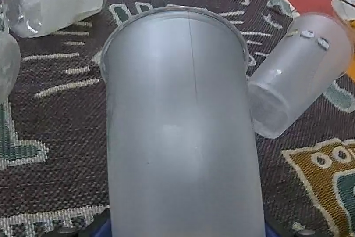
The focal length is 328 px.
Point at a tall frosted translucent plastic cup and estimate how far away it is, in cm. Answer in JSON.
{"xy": [184, 127], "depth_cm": 12.2}
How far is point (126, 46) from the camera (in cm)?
14.5
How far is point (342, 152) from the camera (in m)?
0.305
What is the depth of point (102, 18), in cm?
34.2
